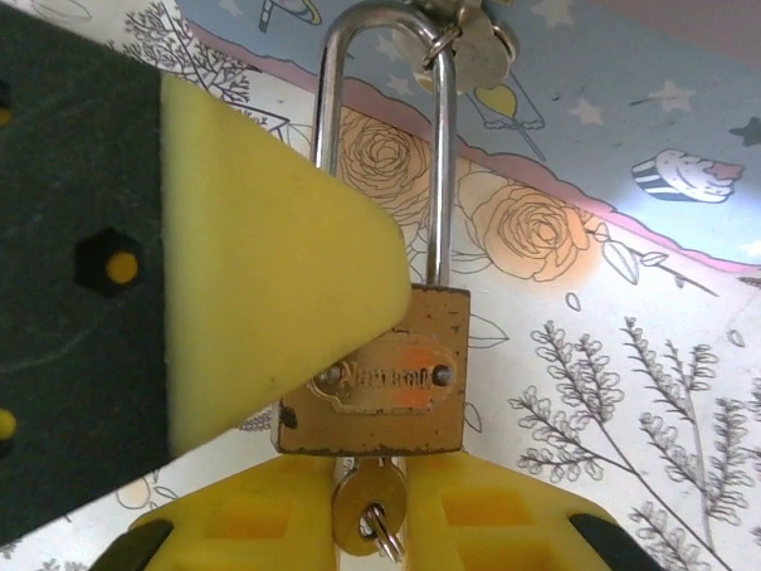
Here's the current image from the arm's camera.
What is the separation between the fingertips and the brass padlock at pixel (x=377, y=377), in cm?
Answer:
Roughly 3.1 cm
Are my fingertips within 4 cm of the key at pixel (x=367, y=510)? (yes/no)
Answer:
Yes
